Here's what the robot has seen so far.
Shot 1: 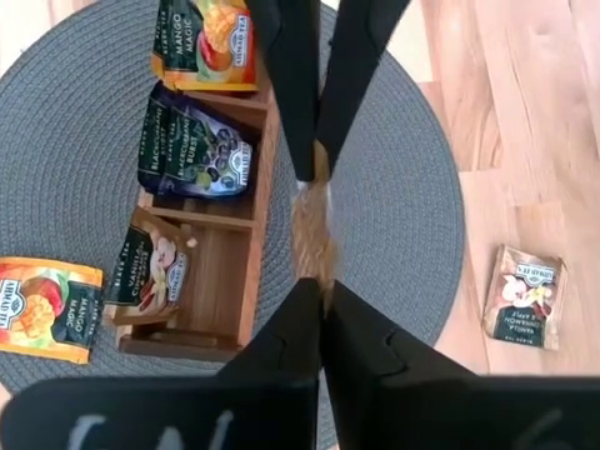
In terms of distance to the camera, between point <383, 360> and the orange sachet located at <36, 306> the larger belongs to the orange sachet located at <36, 306>.
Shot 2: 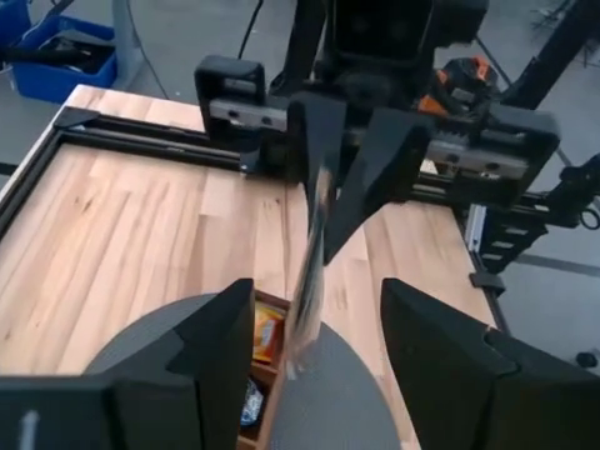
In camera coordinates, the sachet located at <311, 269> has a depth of 162 millimetres.
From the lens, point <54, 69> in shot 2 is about 1884 millimetres away.
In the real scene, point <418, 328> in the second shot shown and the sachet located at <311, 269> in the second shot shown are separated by 82 millimetres, point to point.
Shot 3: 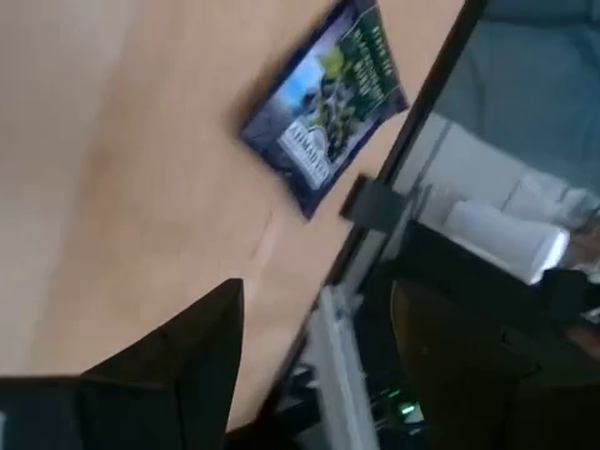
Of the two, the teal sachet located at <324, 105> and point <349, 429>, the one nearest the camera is the teal sachet located at <324, 105>.
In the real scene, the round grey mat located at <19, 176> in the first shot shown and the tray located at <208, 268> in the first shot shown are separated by 146 millimetres, point to point.
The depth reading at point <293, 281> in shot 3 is 216 millimetres.
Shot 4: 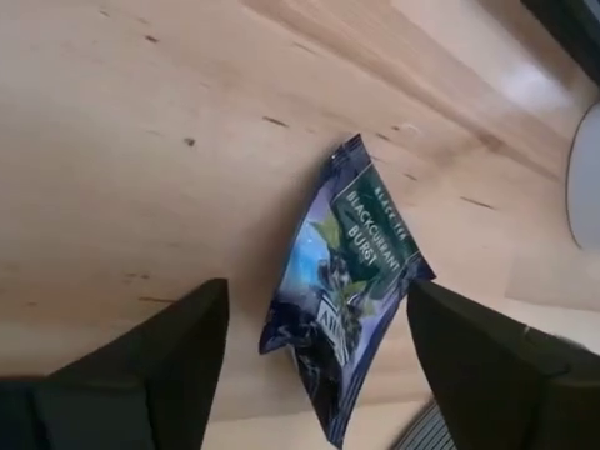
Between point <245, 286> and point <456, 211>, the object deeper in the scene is point <456, 211>.
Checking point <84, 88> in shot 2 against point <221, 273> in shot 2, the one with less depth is point <221, 273> in shot 2.
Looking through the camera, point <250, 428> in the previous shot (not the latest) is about 263 millimetres away.
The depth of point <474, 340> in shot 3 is 70 millimetres.
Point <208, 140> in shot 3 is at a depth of 136 millimetres.
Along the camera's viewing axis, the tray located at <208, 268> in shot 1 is 283 millimetres out.
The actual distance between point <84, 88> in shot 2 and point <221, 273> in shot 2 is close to 500 millimetres.
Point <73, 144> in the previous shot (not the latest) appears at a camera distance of 106 millimetres.
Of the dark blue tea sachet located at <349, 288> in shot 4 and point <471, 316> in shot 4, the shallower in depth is point <471, 316> in shot 4.
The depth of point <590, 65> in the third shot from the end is 4434 millimetres.
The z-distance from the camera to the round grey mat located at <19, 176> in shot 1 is 272 millimetres.
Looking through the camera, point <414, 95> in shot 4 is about 146 millimetres away.
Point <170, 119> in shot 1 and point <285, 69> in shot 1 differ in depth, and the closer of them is point <285, 69> in shot 1.
